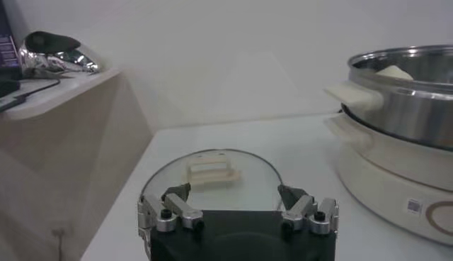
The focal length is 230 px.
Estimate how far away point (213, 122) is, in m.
0.75
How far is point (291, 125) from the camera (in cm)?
67.5
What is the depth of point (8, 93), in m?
0.47
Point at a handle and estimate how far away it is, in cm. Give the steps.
Pixel: (364, 98)
Opposite edges: (331, 87), (380, 106)
Size in the image = √((380 - 331)² + (106 - 87)²) = 53 px
Actual size ≈ 7.5 cm
Distance = focal length × actual size / size in the image = 230 × 7.5 / 53 = 32.5 cm
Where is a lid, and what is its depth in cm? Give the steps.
Pixel: (235, 180)
Opposite edges: (150, 178), (280, 180)
Size in the image = √((280 - 150)² + (180 - 178)²) = 130 px
Actual size ≈ 28.4 cm
Distance = focal length × actual size / size in the image = 230 × 28.4 / 130 = 50.2 cm
